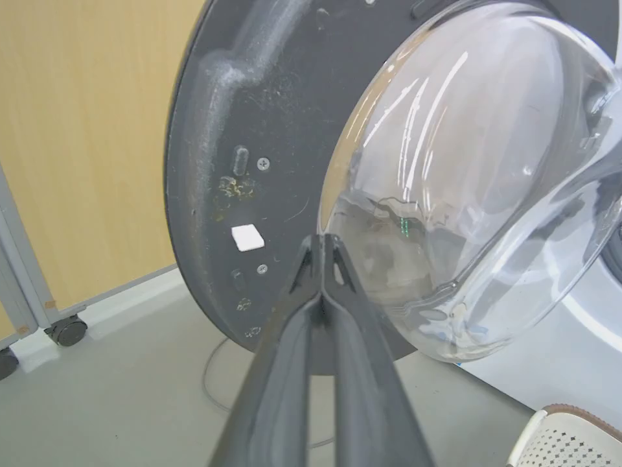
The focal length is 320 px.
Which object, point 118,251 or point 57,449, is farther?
point 118,251

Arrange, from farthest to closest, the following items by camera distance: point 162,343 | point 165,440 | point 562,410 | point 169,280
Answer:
1. point 169,280
2. point 162,343
3. point 165,440
4. point 562,410

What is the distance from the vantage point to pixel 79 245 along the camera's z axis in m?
0.71

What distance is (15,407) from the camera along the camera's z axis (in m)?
0.62

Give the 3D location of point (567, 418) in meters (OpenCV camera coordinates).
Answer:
(0.389, 0.282, 0.450)

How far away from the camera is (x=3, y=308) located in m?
0.67

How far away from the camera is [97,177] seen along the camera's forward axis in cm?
67.0

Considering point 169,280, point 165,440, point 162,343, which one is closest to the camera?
point 165,440

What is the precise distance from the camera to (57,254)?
69.2cm

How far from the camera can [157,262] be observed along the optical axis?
857mm

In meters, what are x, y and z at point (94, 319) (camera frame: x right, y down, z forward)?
(-0.545, 0.217, 0.820)

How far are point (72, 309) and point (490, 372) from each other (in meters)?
0.95

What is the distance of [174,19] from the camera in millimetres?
624

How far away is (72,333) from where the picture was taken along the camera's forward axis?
77.7cm

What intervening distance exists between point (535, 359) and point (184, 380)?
678 mm

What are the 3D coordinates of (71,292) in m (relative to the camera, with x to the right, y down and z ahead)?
(-0.554, 0.137, 0.751)

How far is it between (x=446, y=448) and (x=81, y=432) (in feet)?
2.14

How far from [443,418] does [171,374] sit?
0.55 metres

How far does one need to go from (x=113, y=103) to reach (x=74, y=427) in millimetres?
610

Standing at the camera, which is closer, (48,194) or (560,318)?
(560,318)

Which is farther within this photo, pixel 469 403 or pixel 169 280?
pixel 169 280

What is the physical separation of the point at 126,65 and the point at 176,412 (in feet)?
2.18

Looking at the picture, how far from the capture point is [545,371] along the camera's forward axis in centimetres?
54.5
